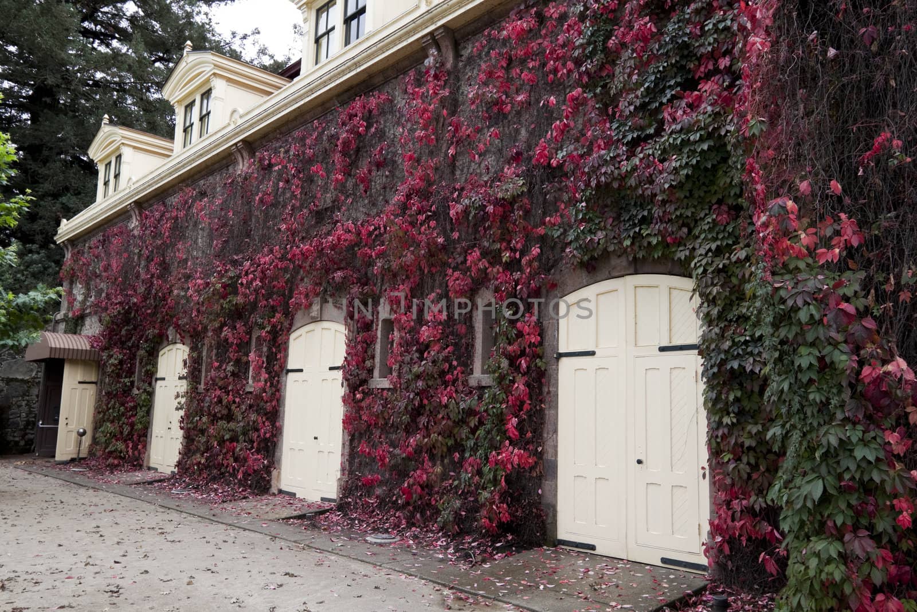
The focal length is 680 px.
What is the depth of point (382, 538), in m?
7.637
